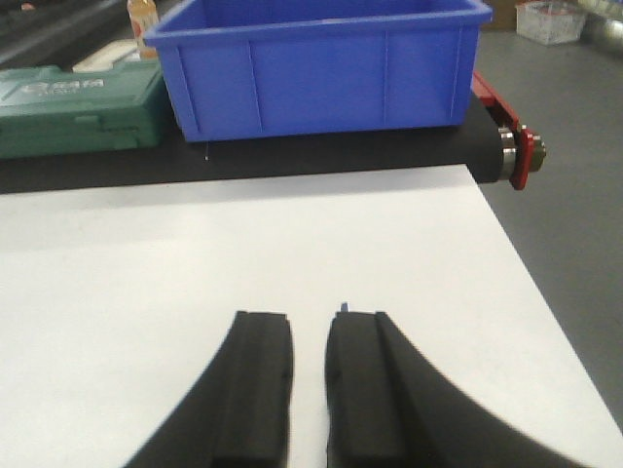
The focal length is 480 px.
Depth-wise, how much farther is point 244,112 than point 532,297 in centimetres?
about 24 cm
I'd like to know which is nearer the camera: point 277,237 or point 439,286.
point 439,286
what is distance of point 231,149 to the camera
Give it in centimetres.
about 76 cm
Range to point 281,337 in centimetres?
about 10 cm
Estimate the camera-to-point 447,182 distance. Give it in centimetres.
about 68 cm
